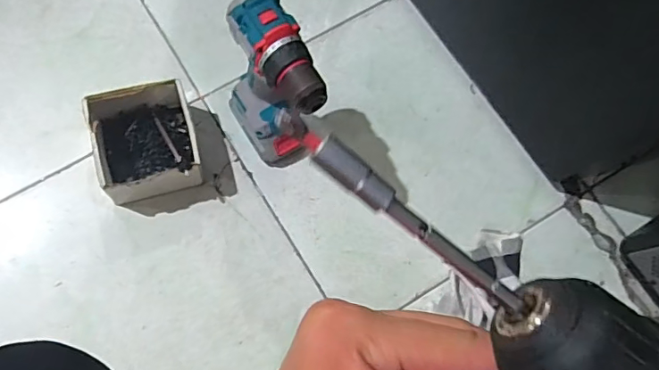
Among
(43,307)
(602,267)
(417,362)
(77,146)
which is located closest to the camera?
(417,362)

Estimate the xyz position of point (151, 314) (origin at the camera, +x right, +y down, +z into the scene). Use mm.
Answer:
(-234, 169, 631)

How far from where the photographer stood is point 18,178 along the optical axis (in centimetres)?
64.8

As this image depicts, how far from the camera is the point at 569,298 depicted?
0.488ft

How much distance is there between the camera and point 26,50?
70.7 centimetres

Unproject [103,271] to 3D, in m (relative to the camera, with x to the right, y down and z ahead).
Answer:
(-0.303, 0.115, 0.640)

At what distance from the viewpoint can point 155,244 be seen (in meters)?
0.658

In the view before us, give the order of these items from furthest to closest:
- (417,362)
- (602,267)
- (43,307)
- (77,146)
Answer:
(602,267) → (77,146) → (43,307) → (417,362)

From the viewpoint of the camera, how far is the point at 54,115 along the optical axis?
0.680 m

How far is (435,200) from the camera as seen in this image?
74.2 cm

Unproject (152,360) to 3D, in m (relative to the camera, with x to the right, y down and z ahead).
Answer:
(-0.228, 0.225, 0.615)

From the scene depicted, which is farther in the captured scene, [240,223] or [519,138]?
[519,138]

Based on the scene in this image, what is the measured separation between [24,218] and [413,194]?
1.761ft

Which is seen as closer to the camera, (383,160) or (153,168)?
(153,168)

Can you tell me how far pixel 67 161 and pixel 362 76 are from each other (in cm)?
44.3

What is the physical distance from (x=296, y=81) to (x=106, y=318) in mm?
391

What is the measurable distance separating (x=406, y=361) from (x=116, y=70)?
69.6 cm

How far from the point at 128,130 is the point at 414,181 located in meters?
0.404

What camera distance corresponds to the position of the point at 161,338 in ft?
2.047

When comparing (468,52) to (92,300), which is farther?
(468,52)

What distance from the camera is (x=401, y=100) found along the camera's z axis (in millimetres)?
773

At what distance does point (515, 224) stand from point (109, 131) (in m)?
0.571

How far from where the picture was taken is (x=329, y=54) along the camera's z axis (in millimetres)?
782
